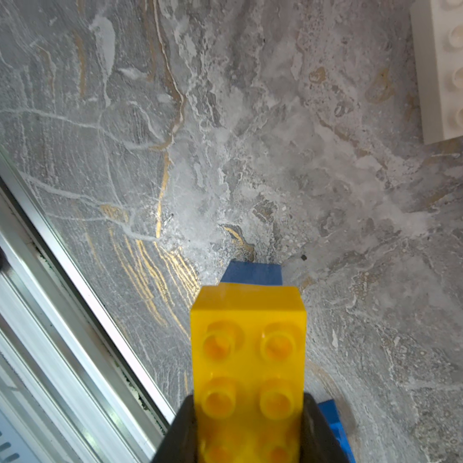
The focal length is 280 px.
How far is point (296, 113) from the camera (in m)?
0.158
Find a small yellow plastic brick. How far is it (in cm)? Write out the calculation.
Position in the image: (248, 321)
Edge pixels: (194, 394), (302, 394)
Span in the image = 302 - 194 = 108 px
True span: about 2.9 cm
Distance from the camera = focal length * true span / span in the image = 280 * 2.9 / 108 = 7.5 cm
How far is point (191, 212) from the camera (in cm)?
17.4
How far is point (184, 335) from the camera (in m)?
0.191
